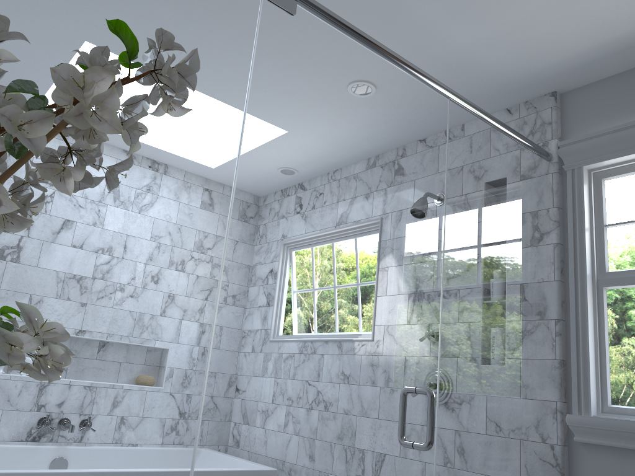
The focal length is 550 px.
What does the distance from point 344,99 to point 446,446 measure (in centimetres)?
354

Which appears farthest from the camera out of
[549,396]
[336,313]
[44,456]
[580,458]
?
[336,313]

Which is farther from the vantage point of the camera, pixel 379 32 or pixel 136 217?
pixel 136 217

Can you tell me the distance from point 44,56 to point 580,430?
5455mm

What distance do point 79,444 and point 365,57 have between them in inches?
178

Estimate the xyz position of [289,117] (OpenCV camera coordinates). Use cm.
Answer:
(-30, -128, 582)

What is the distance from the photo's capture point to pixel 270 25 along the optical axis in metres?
5.51

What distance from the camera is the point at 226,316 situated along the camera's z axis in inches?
220

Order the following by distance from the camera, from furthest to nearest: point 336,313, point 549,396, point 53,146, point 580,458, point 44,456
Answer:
point 53,146
point 336,313
point 549,396
point 44,456
point 580,458

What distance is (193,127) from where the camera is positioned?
628 centimetres

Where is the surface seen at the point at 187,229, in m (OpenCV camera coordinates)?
(-1.39, -0.10, 5.90)

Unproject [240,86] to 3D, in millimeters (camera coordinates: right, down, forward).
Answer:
(-791, -1553, 5634)

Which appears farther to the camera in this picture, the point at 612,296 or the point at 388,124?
the point at 612,296

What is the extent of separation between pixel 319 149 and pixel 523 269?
246cm

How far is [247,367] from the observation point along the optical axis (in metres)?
5.30

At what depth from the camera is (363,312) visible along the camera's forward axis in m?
5.24

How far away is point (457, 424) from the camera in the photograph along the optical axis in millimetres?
4290

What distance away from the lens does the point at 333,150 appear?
6.06 metres

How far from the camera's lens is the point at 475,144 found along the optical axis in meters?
6.08

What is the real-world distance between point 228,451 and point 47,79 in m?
3.98

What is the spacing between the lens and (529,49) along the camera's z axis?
88.7 inches

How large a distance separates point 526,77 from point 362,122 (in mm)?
3571

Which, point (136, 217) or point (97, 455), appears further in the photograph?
point (136, 217)
